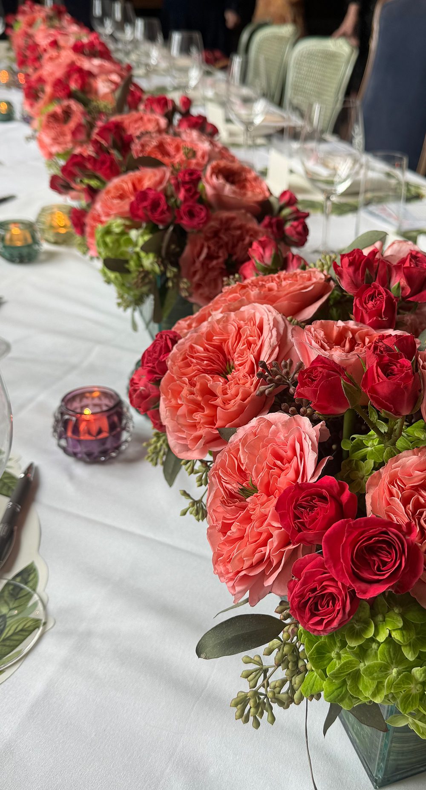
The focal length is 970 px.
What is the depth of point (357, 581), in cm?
48.7
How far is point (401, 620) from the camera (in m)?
0.50
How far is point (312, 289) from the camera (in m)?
0.66
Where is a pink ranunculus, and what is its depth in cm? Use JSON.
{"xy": [255, 501], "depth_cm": 56.0}
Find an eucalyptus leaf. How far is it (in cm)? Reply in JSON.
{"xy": [238, 635], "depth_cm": 57.0}
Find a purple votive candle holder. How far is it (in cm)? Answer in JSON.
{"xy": [92, 424], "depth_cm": 85.4}
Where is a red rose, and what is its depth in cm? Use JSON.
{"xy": [314, 509], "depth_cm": 51.6}
